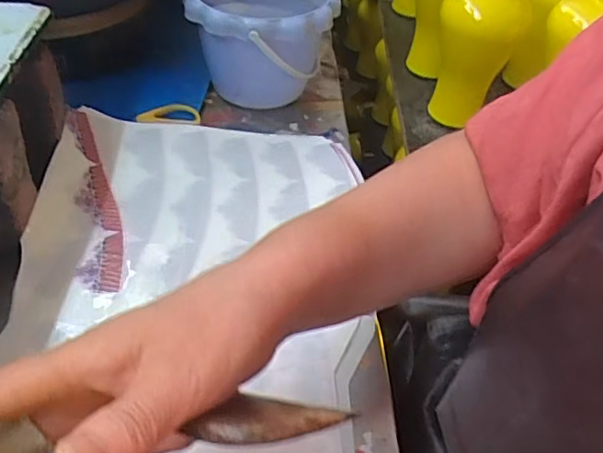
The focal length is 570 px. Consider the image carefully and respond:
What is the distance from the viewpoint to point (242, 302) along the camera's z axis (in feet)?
0.771

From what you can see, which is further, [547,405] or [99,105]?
[99,105]

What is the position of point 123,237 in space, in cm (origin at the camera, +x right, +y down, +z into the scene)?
(-14.5, 0.9, 46.1)

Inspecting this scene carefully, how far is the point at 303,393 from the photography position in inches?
14.82

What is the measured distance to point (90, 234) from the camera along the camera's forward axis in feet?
1.498

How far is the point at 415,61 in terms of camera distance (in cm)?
86.0

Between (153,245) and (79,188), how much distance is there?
87mm

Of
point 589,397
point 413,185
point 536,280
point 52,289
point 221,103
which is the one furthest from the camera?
point 221,103

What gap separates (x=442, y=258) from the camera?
335 mm

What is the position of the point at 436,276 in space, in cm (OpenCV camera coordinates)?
(8.1, 3.0, 34.8)

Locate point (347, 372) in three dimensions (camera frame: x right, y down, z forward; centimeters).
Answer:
(3.1, 9.9, 39.1)

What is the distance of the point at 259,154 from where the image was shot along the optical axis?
557mm

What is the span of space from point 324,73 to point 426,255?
1.379 ft

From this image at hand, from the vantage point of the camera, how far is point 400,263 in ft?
1.033

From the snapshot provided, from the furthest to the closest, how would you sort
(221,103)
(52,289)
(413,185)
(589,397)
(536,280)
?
(221,103) > (52,289) > (413,185) > (536,280) > (589,397)

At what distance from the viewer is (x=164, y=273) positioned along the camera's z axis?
435 mm

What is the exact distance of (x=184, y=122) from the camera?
0.566 meters

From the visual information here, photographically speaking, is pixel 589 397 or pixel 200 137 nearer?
pixel 589 397

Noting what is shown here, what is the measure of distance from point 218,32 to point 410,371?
346mm

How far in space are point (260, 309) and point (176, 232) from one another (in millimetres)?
253

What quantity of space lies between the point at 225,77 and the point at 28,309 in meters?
0.312

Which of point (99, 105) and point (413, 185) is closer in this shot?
point (413, 185)
